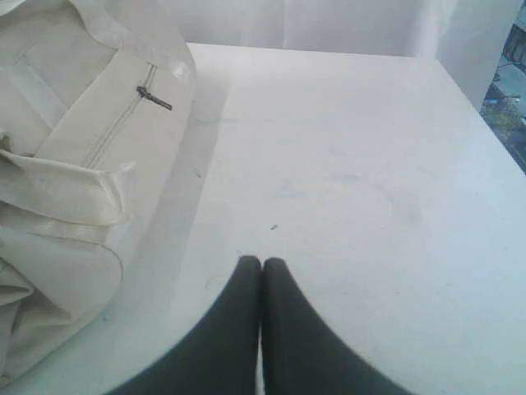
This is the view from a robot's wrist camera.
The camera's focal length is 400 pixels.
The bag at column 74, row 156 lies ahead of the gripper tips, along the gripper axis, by 17.7 cm.
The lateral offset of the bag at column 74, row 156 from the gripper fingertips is 13.0 cm left.
